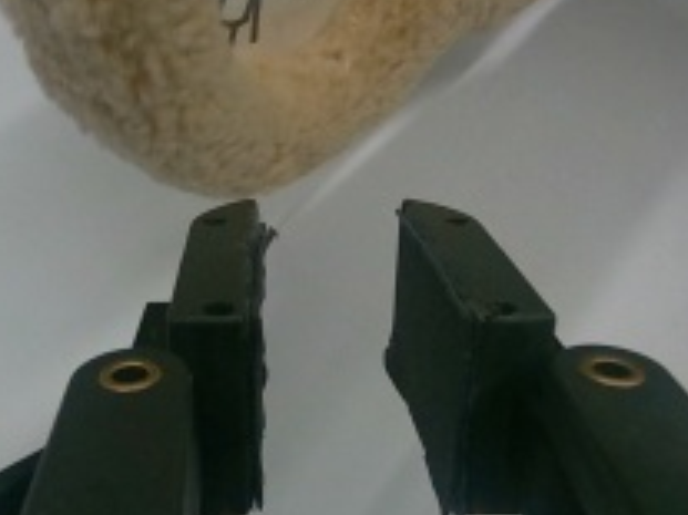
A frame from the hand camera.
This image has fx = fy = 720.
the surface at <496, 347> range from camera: 3.2 inches
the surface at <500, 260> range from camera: 3.7 inches
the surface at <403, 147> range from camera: 9.2 inches
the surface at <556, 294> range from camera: 8.1 inches
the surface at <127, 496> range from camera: 2.3 inches
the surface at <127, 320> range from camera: 6.9 inches
